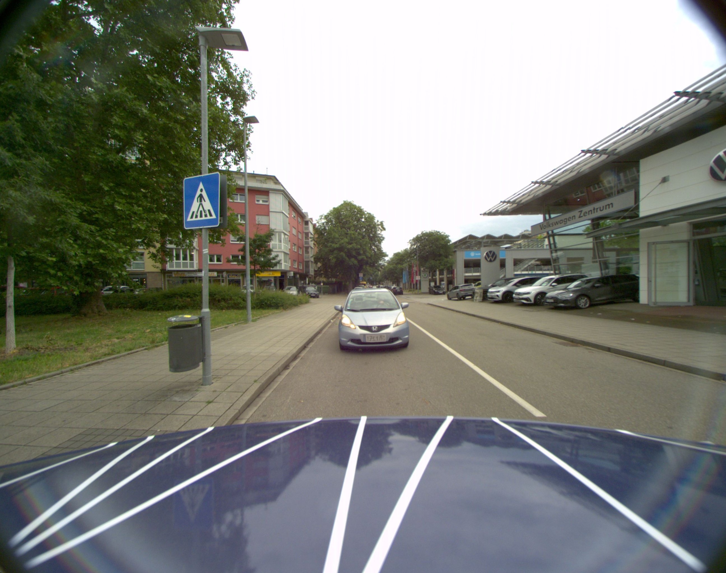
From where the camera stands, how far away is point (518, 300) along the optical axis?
15.3 metres

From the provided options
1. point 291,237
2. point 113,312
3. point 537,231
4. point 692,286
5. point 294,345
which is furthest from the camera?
point 291,237

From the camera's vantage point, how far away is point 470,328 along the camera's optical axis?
32.7 ft

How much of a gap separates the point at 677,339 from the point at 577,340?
7.85ft

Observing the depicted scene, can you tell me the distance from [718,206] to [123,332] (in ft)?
62.0

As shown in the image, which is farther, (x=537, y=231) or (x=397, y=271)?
(x=397, y=271)

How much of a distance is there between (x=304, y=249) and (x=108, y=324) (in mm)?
41213

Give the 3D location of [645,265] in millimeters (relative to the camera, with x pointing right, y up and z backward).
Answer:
(11799, 1013, -10697)

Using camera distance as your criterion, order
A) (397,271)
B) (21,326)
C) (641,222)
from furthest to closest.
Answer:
(397,271)
(21,326)
(641,222)

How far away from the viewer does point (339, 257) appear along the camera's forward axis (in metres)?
39.1

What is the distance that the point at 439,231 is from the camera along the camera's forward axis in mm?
45009

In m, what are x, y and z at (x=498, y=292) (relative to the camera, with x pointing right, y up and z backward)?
(9.27, -0.21, -17.69)

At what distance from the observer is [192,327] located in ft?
32.4

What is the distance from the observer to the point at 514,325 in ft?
32.7

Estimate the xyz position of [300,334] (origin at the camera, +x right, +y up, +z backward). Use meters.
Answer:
(-2.20, -1.54, -8.74)

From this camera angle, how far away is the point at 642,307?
35.5ft

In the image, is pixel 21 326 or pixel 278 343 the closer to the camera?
pixel 278 343

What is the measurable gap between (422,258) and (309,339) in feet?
121

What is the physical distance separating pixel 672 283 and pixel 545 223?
28.2 feet

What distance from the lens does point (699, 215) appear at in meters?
7.63

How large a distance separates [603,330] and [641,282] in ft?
16.6

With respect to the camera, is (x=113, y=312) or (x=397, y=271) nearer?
(x=113, y=312)

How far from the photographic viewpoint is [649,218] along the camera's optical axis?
34.5 feet
